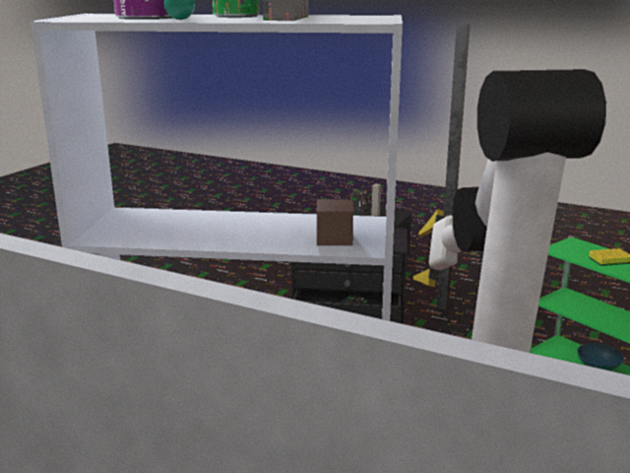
Find the depth of point (110, 320). (in inches) Roughly is fine. Answer in a sentence.
From the lens, point (110, 320) is about 17 inches away.
How much more depth does point (260, 232) have than point (550, 387) (inches)? Roughly is fine. Answer in a sentence.
The front-to-back separation from point (550, 387) back to point (260, 232) is 29 inches.
In this picture, how far from the camera is the block at (335, 223) (inches)? Roughly is fine. Answer in a sentence.
The block at (335, 223) has a depth from the camera of 39 inches.
Determine whether point (422, 334) is located at a distance greater than 29 inches from the camera.
No
Point (93, 154) is how far from the camera (inches)? Roughly is fine. Answer in a sentence.
In this image, the depth of point (93, 154) is roughly 42 inches.
Tell me if point (219, 4) is beyond 20 inches from the camera.
Yes
How far does the camera sit from point (597, 119) (inches)? Roughly is fine. Answer in a sentence.
In camera coordinates, point (597, 119) has a depth of 28 inches.
